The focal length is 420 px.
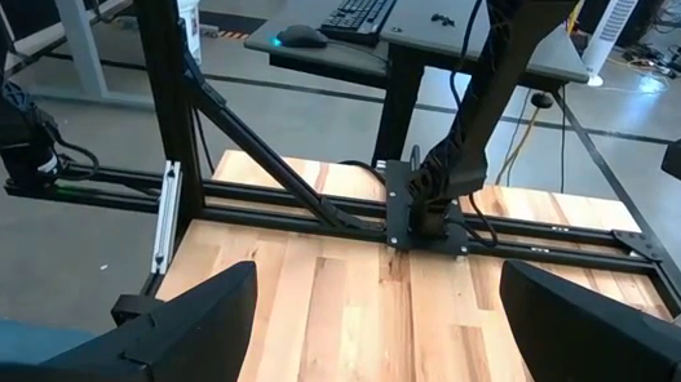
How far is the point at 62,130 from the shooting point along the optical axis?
2.143 metres

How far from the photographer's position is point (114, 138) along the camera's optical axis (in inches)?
84.22

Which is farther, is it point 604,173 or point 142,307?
point 604,173

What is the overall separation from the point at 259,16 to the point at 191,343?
4058 mm

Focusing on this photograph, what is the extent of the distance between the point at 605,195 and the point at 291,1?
1956 millimetres

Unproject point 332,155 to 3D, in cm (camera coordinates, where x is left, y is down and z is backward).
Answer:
(4.1, -18.7, -222.9)

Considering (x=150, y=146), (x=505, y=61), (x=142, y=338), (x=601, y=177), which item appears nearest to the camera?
(x=142, y=338)

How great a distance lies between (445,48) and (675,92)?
3.601m

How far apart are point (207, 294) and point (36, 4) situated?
3.459 m

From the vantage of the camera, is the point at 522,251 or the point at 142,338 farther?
the point at 522,251

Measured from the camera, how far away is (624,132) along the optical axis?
9.167 ft

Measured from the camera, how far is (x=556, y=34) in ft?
3.477

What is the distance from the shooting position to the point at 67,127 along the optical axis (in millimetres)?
2177

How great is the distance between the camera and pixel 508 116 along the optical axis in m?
2.780

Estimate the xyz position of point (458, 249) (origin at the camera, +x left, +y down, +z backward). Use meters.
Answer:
(-0.176, 0.088, -0.621)

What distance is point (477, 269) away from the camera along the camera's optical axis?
62.6 cm

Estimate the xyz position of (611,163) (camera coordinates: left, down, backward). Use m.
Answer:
(-1.634, -0.167, -2.483)

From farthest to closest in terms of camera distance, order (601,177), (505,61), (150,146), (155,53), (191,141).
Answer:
(601,177)
(150,146)
(191,141)
(155,53)
(505,61)

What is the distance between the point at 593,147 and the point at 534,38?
260.8 centimetres

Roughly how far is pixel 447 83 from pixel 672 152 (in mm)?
2980

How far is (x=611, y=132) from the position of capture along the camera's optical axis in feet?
9.098

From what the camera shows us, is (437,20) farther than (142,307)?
Yes

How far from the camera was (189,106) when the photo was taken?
525 mm
